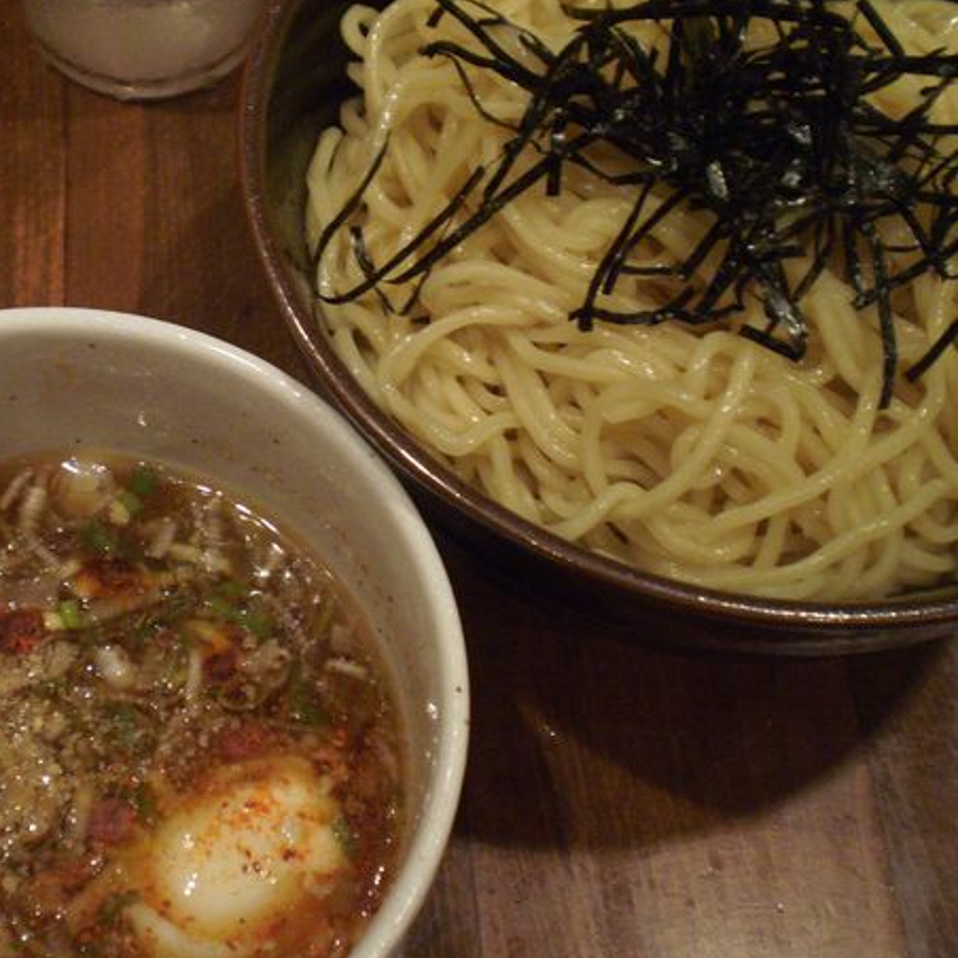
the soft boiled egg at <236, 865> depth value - 31.2 centimeters.
